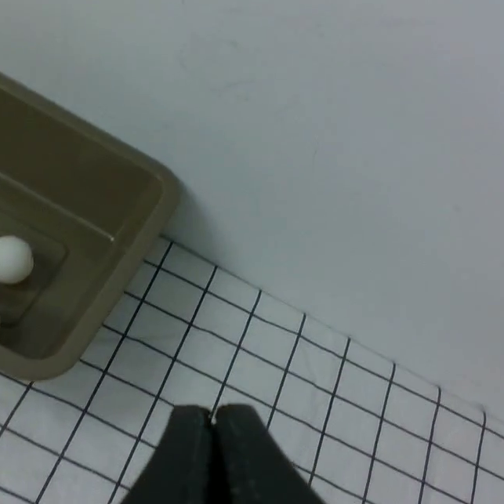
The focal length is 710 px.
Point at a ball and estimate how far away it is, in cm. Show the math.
Pixel: (8, 259)
Edge pixels: (8, 236), (8, 284)
Size in the image = 284 - 236 = 48 px
Actual size ≈ 3.9 cm
Distance = focal length · actual size / size in the image = 710 · 3.9 / 48 = 57.7 cm
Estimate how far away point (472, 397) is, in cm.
67.3
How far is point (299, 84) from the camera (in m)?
0.481
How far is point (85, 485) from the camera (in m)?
0.536
